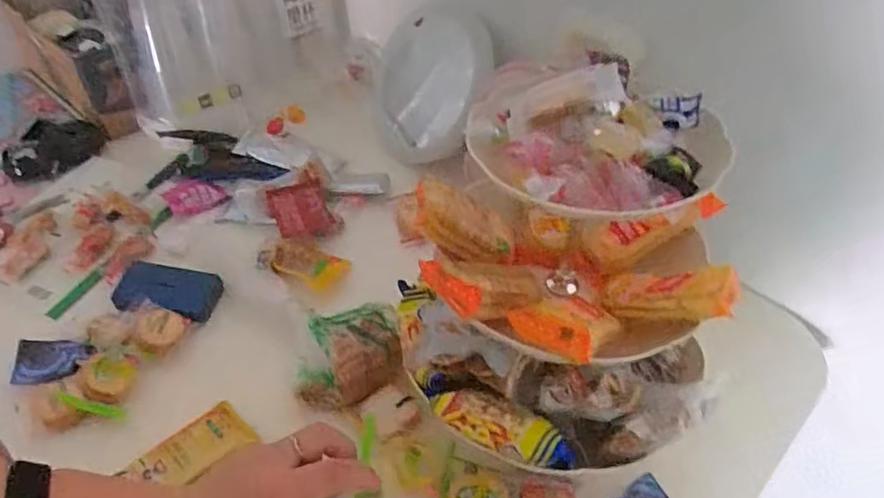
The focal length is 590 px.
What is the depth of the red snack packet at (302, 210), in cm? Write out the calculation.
Edges: (268, 213), (335, 214)
Real size ≈ 7.1 cm
Apparent size = √((335 - 268)² + (214 - 213)²) = 67 px
Distance from the camera = focal length × real size / apparent size = 590 × 7.1 / 67 = 62.5 cm
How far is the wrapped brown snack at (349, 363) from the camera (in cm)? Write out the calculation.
Edges: (349, 309), (349, 408)
Real size ≈ 8.3 cm
Apparent size = 408 - 309 = 99 px
Distance from the camera = focal length × real size / apparent size = 590 × 8.3 / 99 = 49.5 cm
